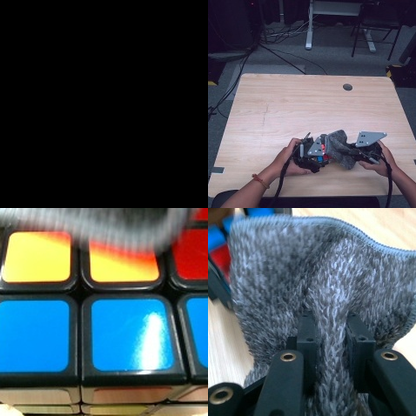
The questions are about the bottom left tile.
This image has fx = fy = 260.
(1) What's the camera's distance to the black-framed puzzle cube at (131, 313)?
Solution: 0.067m
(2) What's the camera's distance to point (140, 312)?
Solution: 0.068m
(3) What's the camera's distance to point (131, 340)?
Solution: 0.064m
